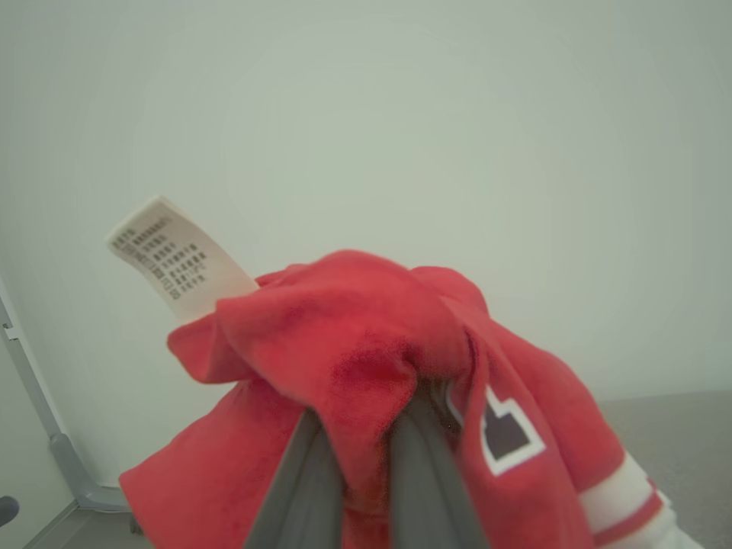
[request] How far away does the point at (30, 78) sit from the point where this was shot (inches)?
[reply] 25 in
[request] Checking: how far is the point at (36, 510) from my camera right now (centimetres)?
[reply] 73 cm
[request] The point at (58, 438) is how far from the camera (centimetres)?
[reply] 79 cm
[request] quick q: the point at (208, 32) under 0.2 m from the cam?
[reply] Nope
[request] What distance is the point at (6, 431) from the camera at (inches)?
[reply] 28 in
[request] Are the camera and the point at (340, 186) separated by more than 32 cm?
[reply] Yep
